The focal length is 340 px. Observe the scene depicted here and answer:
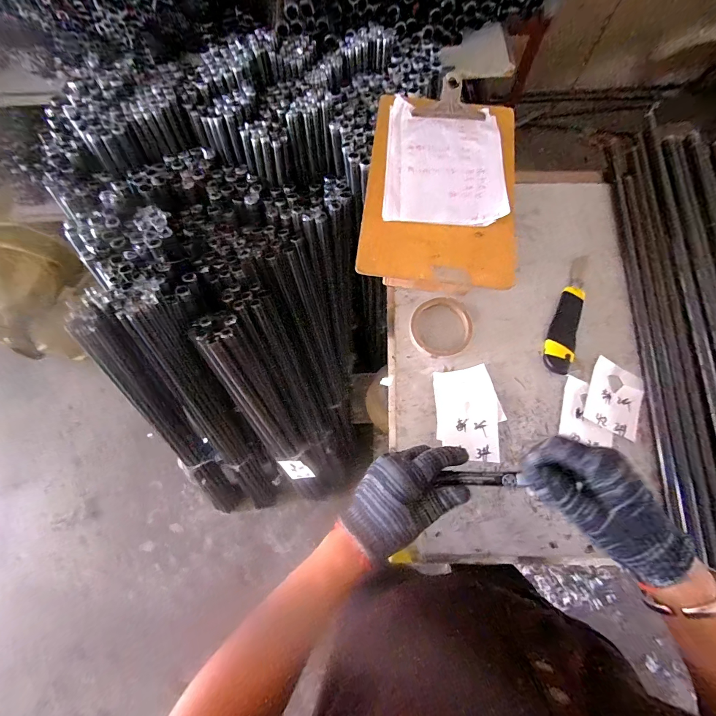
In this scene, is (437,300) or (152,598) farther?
(152,598)

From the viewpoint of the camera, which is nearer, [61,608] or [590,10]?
[590,10]

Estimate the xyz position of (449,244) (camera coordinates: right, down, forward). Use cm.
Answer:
(11.8, -14.6, 43.5)

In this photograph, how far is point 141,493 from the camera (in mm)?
1231

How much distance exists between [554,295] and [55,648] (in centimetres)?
180.8

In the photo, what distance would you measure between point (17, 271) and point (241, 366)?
99.9cm

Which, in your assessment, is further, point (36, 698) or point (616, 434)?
point (36, 698)

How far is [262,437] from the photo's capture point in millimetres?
844

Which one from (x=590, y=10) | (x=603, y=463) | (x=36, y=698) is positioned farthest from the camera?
(x=36, y=698)

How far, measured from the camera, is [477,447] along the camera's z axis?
1.529 feet

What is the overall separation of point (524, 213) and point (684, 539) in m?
0.50

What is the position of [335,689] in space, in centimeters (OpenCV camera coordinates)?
(-2.1, 32.1, 32.6)

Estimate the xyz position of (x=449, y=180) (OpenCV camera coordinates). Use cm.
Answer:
(12.2, -23.6, 44.9)

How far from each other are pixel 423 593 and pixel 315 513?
2.549 ft

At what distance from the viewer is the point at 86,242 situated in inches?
23.63

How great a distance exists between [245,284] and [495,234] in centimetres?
44.9

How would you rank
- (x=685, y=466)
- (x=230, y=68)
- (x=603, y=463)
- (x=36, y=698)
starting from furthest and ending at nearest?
(x=36, y=698), (x=230, y=68), (x=685, y=466), (x=603, y=463)

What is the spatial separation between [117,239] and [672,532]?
2.713 ft

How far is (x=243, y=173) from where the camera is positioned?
653 mm

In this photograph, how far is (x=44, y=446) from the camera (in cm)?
129.3

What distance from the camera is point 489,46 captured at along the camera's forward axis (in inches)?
26.56

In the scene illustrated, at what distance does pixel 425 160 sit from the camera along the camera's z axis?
1.494ft

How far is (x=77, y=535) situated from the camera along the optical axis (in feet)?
4.04
